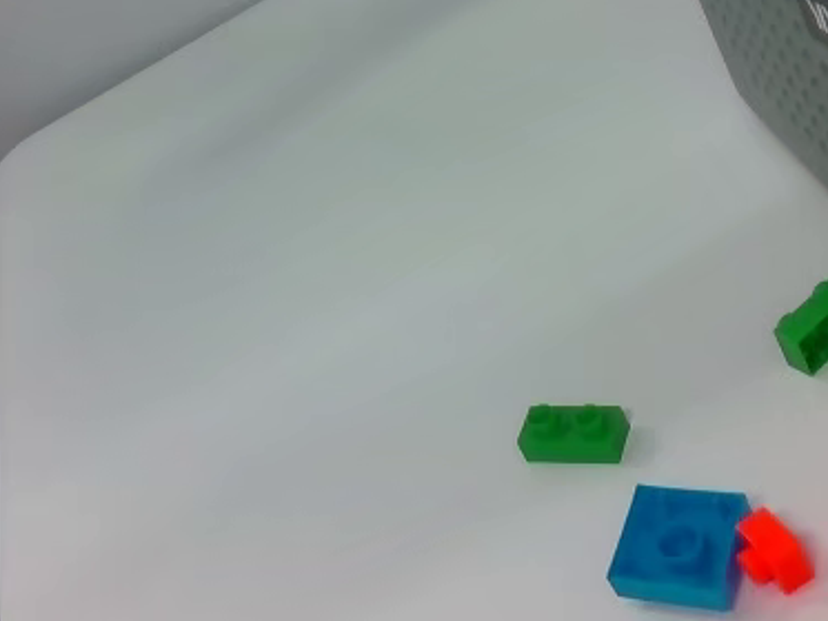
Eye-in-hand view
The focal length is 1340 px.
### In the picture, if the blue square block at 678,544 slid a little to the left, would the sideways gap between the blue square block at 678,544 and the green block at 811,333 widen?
yes

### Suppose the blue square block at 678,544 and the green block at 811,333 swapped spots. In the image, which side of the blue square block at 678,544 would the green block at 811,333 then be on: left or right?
left

